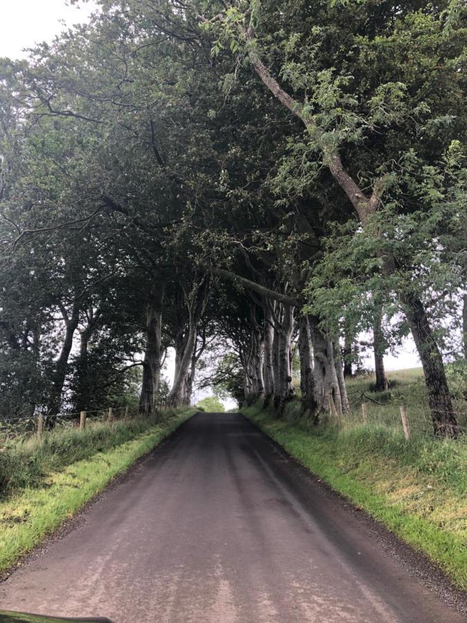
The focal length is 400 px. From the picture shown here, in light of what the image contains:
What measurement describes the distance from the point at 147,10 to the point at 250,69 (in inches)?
140

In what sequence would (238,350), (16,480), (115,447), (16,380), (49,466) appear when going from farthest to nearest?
1. (238,350)
2. (16,380)
3. (115,447)
4. (49,466)
5. (16,480)

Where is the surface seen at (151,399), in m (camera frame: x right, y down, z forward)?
(-4.59, 4.88, 22.17)

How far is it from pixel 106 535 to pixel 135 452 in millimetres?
6610

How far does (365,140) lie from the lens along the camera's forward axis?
12.1 metres

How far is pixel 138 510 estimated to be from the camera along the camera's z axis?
23.6 ft

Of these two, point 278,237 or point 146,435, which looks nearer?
point 278,237

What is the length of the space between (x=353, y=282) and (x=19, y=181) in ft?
42.4

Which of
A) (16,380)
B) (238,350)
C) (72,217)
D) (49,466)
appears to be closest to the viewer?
(49,466)

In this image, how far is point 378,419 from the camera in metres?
11.4

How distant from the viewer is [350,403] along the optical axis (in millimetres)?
21359

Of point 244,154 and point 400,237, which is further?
point 244,154

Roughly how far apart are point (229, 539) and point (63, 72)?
1488 cm

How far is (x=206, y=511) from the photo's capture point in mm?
7156

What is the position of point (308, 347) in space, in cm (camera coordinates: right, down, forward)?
(366, 173, 1930)

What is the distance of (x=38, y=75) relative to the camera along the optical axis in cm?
1336

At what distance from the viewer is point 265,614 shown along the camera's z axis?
390cm

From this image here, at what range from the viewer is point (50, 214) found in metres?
14.3

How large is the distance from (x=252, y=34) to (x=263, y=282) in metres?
10.8

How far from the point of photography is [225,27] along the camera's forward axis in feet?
34.7

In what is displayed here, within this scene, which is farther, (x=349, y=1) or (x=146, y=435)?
(x=146, y=435)

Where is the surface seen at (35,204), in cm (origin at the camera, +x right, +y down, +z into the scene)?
(-729, -394, 1467)

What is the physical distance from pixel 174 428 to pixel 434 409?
52.3ft
